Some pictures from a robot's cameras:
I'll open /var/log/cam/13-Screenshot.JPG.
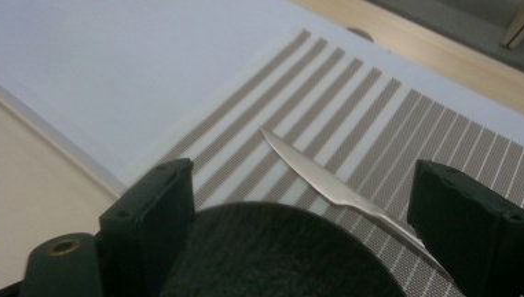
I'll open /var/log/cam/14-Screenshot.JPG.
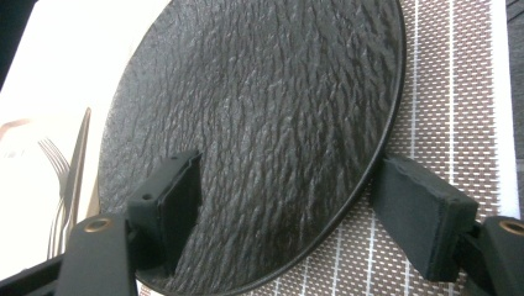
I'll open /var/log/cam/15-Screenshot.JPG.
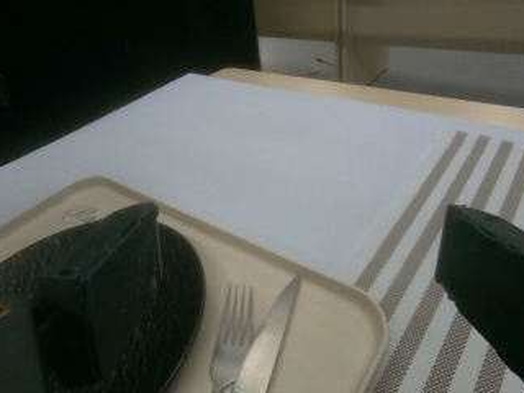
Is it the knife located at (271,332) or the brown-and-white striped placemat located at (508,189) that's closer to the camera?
the knife
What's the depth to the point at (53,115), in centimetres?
around 96.7 cm
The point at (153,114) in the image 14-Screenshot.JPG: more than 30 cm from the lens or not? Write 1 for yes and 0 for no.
0
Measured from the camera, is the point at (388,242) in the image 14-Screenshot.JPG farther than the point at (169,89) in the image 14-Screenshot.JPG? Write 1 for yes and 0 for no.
0
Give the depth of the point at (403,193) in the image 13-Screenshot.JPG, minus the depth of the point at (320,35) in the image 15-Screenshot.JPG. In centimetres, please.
-142.7 cm
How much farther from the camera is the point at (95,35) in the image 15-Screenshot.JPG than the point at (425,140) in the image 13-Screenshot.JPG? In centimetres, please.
71.8 cm
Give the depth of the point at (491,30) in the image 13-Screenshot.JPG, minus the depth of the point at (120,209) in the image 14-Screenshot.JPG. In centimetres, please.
114.3 cm
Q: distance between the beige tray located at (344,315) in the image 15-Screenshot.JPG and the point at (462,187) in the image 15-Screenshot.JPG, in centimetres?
around 18.5 cm
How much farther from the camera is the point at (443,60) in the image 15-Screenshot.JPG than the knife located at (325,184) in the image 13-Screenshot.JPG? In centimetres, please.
206.8 cm
